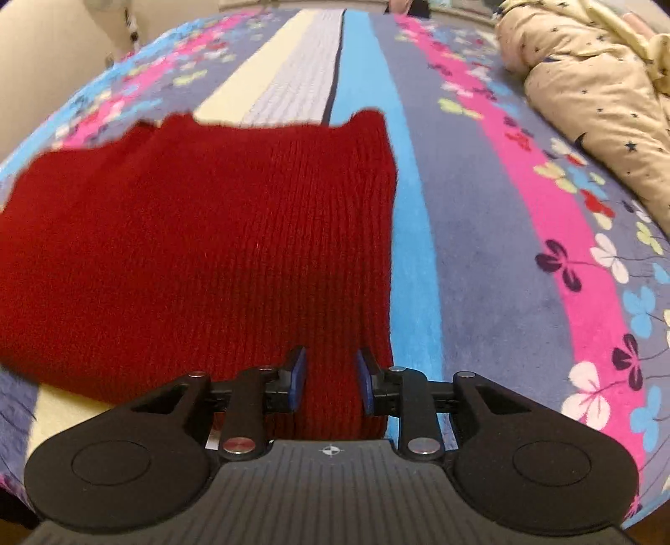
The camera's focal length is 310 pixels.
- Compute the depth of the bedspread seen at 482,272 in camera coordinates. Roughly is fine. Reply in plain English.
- In this image, the depth of the bedspread seen at 482,272 is roughly 0.23 meters.
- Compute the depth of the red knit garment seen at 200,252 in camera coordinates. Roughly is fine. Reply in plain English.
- In this image, the depth of the red knit garment seen at 200,252 is roughly 0.16 meters.
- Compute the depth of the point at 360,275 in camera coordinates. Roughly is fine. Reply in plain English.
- In this image, the depth of the point at 360,275 is roughly 0.16 meters.
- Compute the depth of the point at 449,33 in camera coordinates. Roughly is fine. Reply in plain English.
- In this image, the depth of the point at 449,33 is roughly 0.89 meters.
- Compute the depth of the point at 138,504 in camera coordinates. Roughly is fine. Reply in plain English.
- In this image, the depth of the point at 138,504 is roughly 0.03 meters.
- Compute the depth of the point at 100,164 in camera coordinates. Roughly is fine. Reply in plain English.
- In this image, the depth of the point at 100,164 is roughly 0.24 meters.
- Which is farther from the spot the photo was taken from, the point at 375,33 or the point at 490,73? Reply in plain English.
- Comparing the point at 490,73 and the point at 375,33, the more distant object is the point at 375,33.
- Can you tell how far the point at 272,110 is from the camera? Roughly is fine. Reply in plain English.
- The point at 272,110 has a depth from the camera of 0.38 meters.
